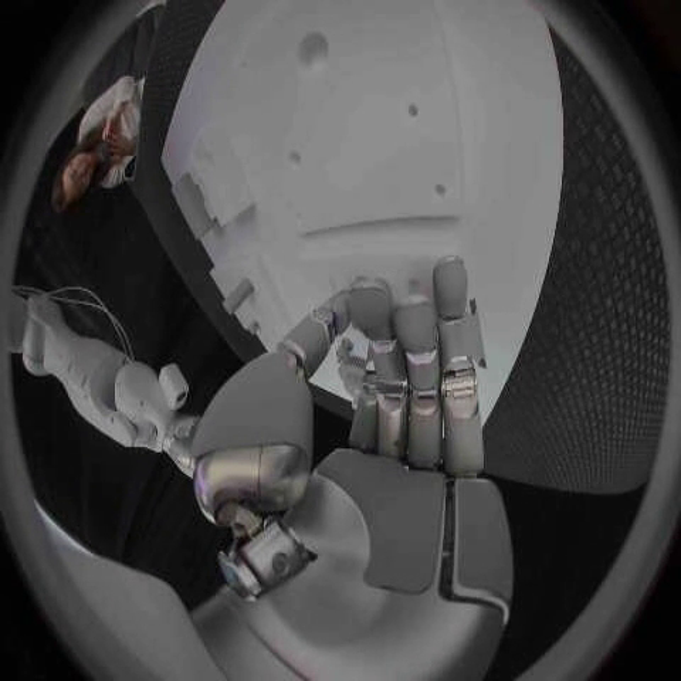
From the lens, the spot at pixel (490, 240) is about 7.6 cm away.
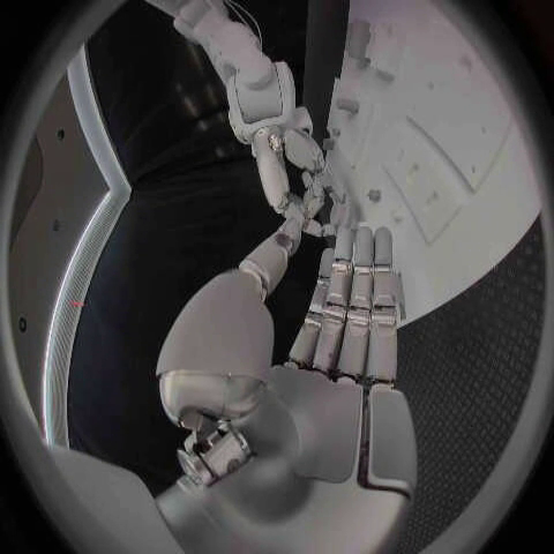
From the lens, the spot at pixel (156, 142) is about 101.7 cm away.
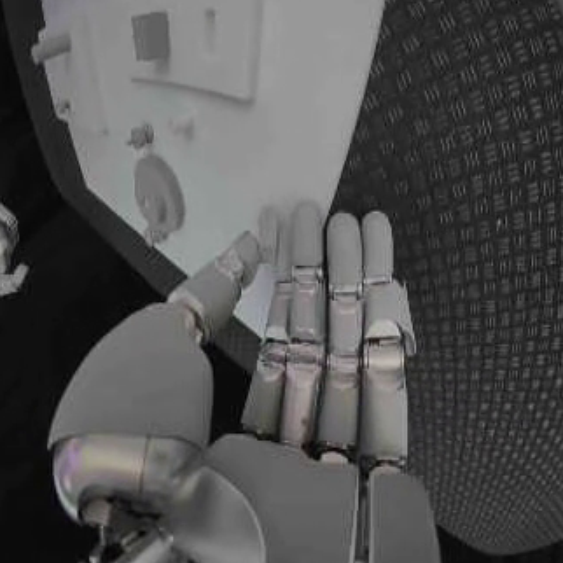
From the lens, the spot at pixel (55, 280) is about 71.0 cm away.
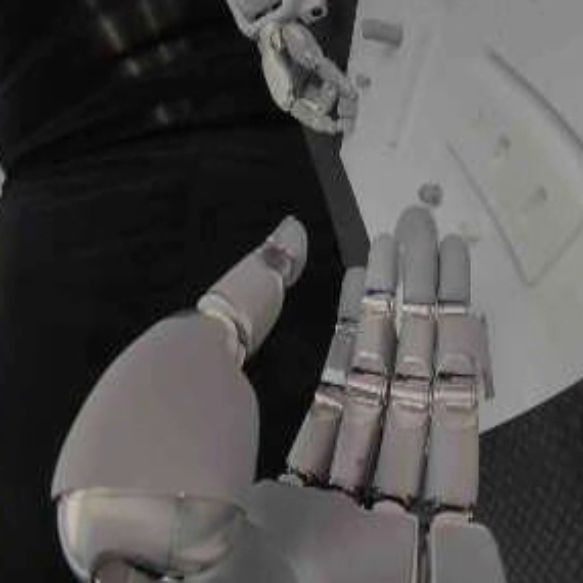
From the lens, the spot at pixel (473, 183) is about 17.6 cm away.
